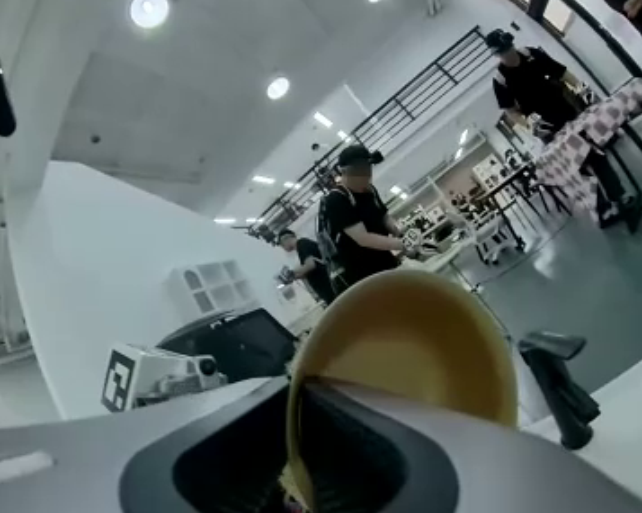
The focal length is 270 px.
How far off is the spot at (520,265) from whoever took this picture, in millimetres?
About 2307 millimetres.

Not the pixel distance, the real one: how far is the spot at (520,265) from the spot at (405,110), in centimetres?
About 433.0 centimetres.

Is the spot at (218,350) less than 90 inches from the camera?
Yes.

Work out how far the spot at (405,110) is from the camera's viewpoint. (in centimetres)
About 525.0 centimetres.

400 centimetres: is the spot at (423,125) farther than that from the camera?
Yes.

